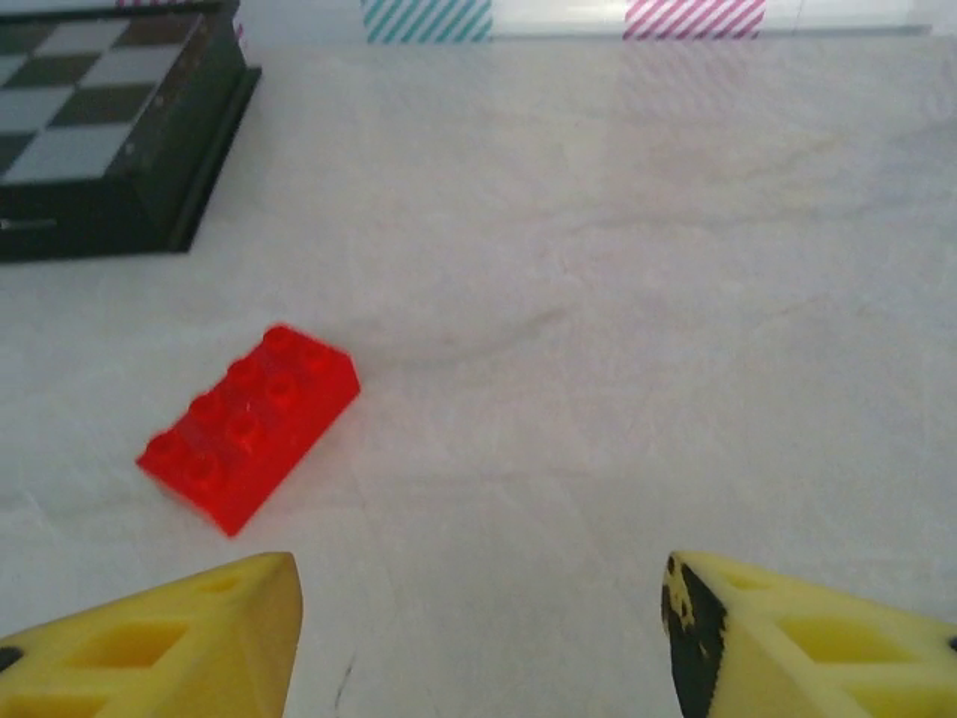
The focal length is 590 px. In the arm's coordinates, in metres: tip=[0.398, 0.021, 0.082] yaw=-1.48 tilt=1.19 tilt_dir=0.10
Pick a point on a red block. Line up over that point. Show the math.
Red block: pixel (250, 424)
Going straight down, the gripper lands at: (490, 689)
Gap right in the picture ≈ -0.067 m
Gap up in the picture ≈ 0.064 m
Picture right, in the arm's axes = (cos(yaw), sin(yaw)) = (cos(-1.48), sin(-1.48)) = (0.091, -0.996)
Picture up, in the arm's axes = (-sin(yaw), cos(yaw)) = (0.996, 0.091)
Move = gap right * picture right + gap up * picture up = -0.067 * (0.091, -0.996) + 0.064 * (0.996, 0.091) = (0.058, 0.073) m
Goal = tip + move = (0.398, 0.021) + (0.058, 0.073) = (0.456, 0.094) m
Length of the move = sqrt(0.058^2 + 0.073^2) = 0.093 m
Lined up before the move (within 0.02 m)? 0.093 >= 0.02, so no
